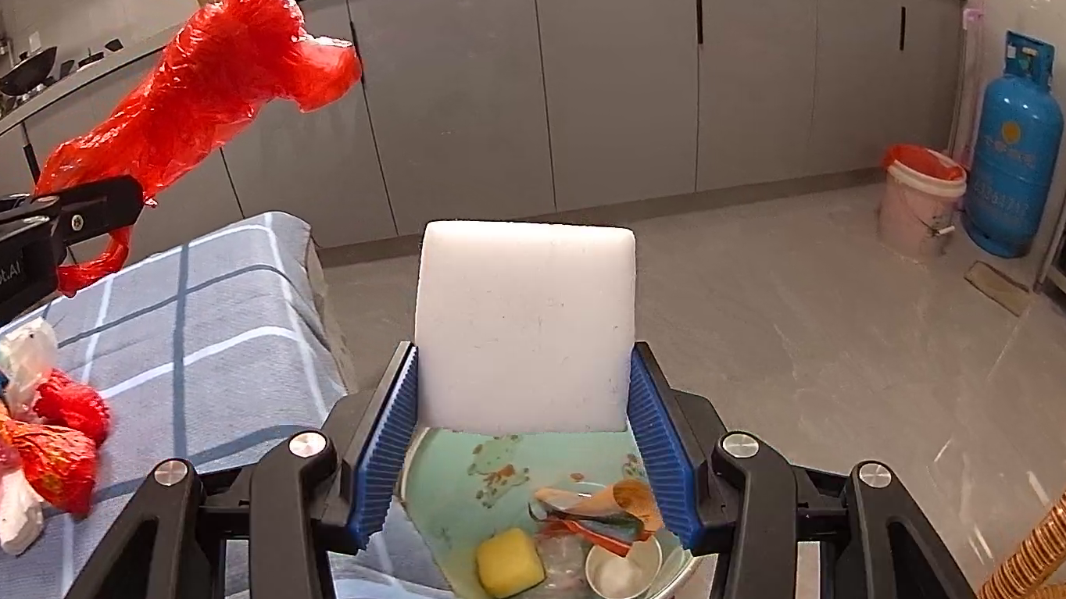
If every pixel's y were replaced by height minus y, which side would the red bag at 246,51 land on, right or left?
Left
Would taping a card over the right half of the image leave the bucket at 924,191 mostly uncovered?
No
